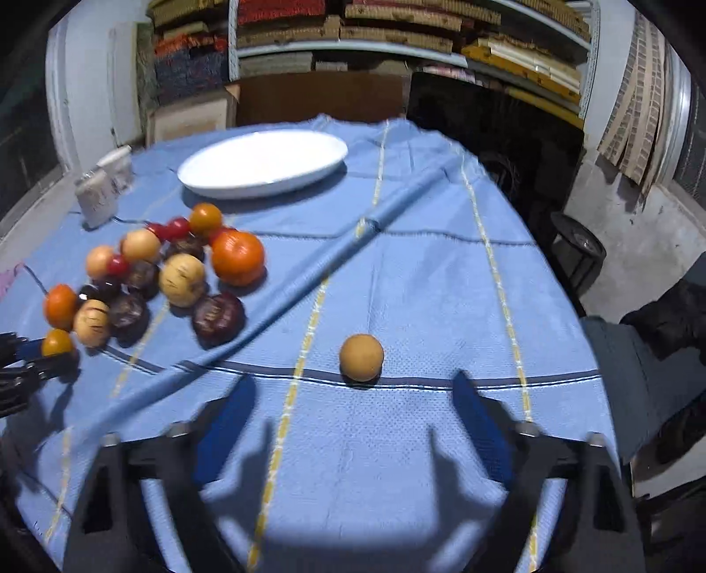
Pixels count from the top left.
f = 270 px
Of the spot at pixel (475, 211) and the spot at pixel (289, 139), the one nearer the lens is the spot at pixel (475, 211).
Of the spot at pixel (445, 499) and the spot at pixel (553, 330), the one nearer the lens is the spot at pixel (445, 499).
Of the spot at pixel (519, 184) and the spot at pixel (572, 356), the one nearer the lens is the spot at pixel (572, 356).
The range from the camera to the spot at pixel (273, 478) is 4.8 in.
